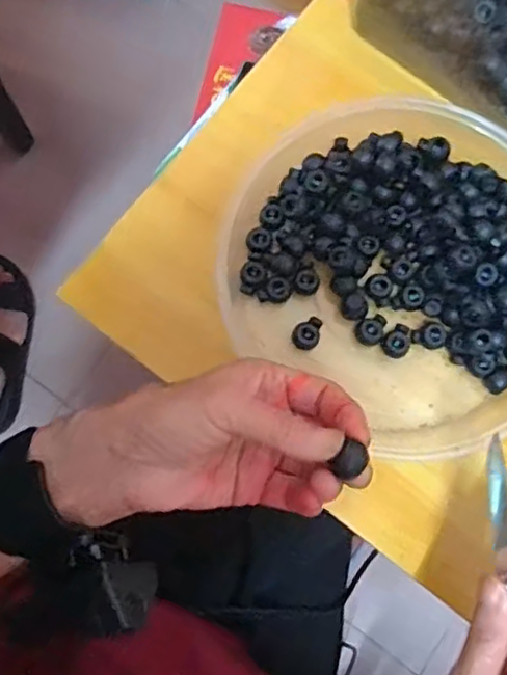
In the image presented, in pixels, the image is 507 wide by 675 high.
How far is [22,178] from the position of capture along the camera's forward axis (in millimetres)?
1051

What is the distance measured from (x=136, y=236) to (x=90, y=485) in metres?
0.20

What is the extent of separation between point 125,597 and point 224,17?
2.470ft

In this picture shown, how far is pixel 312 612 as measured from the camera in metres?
0.48

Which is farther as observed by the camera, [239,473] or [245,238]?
[245,238]

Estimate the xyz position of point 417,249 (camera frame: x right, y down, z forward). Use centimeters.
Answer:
(10.8, -5.8, 43.2)

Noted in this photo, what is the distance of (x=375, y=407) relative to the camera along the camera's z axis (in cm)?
42.3

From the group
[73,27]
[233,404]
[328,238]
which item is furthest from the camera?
[73,27]

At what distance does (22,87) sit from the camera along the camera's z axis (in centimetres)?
103.0

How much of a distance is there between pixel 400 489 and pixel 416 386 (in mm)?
67

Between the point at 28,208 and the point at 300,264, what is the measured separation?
779mm

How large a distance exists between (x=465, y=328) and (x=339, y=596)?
23.8 centimetres

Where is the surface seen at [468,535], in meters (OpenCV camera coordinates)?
(0.133, 0.123, 0.408)

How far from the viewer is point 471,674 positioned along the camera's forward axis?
0.31 metres

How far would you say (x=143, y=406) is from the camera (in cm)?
28.3

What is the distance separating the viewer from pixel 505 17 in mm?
413

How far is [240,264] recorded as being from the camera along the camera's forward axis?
1.402 feet

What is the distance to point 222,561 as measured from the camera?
43.8 centimetres

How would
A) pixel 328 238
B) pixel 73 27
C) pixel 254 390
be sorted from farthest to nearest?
pixel 73 27, pixel 328 238, pixel 254 390

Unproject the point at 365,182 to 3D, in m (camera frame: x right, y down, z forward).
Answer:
(0.074, -0.103, 0.433)

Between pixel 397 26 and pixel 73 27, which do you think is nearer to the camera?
pixel 397 26

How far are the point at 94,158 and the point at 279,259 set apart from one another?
768 mm

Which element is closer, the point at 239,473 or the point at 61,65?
the point at 239,473
